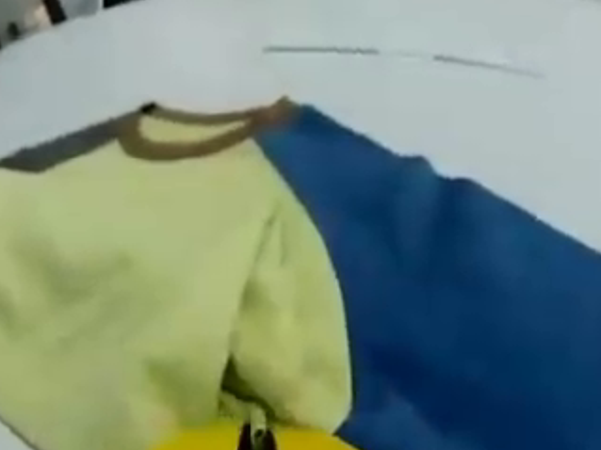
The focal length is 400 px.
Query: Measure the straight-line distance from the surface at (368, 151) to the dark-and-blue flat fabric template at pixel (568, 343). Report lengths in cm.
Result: About 14.4 cm
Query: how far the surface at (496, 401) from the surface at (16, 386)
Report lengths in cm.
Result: About 18.7 cm
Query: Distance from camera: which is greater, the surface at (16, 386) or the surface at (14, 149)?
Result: The surface at (14, 149)
